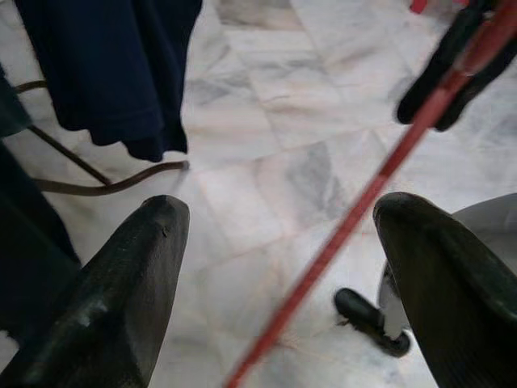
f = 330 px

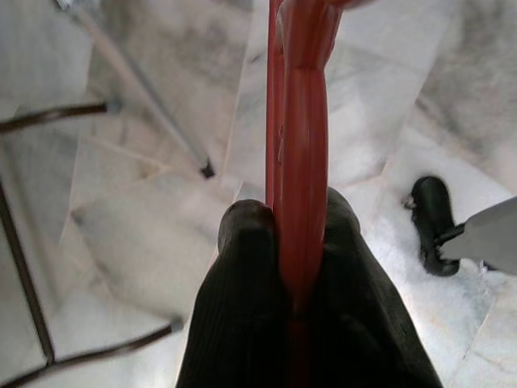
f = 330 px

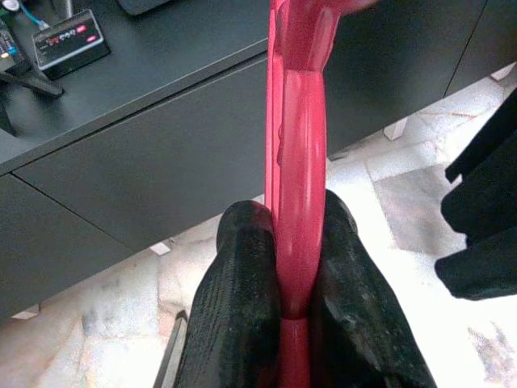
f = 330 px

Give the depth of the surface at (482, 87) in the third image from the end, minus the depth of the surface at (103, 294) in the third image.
-70.8 centimeters.
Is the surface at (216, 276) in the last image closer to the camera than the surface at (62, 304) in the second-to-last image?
Yes.
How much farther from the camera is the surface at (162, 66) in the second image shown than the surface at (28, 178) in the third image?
25.4 centimeters.
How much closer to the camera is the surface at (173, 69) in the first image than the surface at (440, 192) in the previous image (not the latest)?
34.6 centimeters.
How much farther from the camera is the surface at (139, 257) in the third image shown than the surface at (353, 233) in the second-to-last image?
87.2 centimeters.
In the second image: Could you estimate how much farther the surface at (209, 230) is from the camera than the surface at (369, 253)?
62.3 centimeters.
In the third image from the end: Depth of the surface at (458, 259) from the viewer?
6.5 centimeters.
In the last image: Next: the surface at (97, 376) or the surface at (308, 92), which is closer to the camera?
The surface at (308, 92).
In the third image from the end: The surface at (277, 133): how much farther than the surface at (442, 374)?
95.1 centimeters.
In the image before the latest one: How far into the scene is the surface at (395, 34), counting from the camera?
63.3 centimeters.
